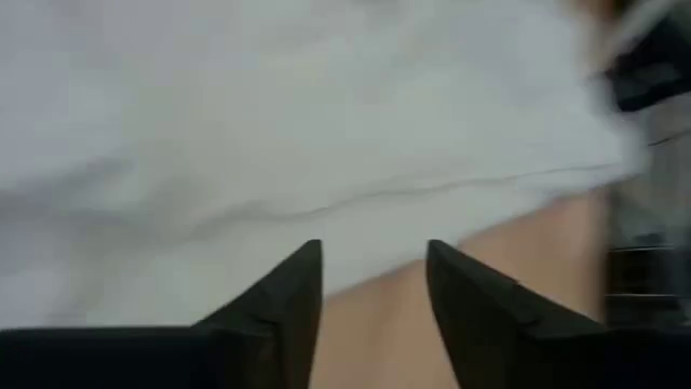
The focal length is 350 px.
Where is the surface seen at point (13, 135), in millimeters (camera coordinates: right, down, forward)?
(-165, -31, 170)

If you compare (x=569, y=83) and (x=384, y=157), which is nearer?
(x=384, y=157)

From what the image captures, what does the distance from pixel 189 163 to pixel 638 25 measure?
1.844 feet

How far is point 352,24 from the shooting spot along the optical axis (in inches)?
11.05

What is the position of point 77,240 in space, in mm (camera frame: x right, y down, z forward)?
(-133, 21, 170)

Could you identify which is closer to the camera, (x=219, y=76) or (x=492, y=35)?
(x=219, y=76)

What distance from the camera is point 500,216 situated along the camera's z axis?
28.9cm

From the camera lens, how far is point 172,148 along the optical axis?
19.9 centimetres

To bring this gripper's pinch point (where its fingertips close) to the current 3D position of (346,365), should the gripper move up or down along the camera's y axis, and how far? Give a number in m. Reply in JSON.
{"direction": "down", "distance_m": 0.080}

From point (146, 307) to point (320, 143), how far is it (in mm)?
140

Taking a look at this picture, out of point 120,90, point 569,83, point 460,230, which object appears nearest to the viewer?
point 120,90

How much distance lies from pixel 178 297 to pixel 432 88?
0.808 feet

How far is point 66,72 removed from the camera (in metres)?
0.187

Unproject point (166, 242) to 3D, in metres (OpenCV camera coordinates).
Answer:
(-0.097, 0.024, 0.185)

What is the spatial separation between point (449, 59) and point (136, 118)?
0.256 meters

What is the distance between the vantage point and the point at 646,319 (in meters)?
0.287

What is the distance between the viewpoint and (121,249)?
0.578 ft

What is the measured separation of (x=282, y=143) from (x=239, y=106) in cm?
3.5

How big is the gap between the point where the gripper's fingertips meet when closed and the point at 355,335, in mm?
123

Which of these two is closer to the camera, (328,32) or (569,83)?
(328,32)

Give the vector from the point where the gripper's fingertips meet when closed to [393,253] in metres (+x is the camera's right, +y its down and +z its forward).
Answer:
(0.021, 0.018, 0.130)

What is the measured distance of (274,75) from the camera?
23.9 centimetres

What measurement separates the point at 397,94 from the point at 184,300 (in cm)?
21.0

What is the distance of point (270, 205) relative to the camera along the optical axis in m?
0.214

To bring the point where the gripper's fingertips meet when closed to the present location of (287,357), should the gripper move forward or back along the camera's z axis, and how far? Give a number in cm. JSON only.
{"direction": "back", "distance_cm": 4.5}

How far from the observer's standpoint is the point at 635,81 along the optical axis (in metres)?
0.431

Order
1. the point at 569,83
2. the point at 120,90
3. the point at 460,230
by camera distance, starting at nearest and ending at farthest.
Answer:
the point at 120,90 → the point at 460,230 → the point at 569,83
